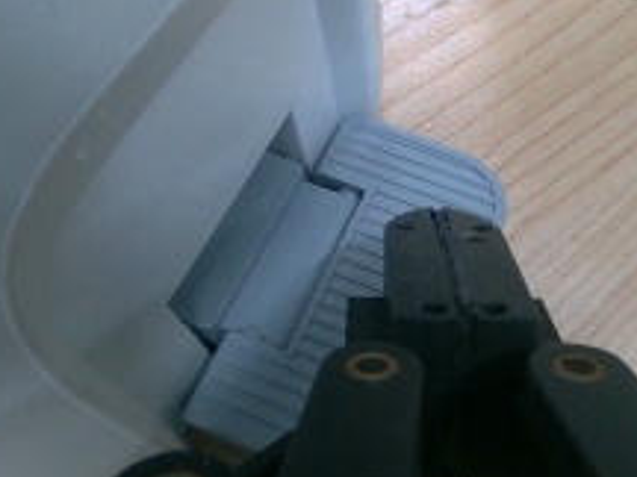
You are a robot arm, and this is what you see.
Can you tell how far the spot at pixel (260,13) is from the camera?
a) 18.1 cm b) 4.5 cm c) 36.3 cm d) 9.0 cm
d
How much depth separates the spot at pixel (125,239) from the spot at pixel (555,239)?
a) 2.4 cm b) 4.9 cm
b
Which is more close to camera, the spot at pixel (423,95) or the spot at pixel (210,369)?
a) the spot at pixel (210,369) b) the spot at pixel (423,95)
a
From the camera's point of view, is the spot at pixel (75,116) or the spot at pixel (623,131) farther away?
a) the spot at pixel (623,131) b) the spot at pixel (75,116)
a
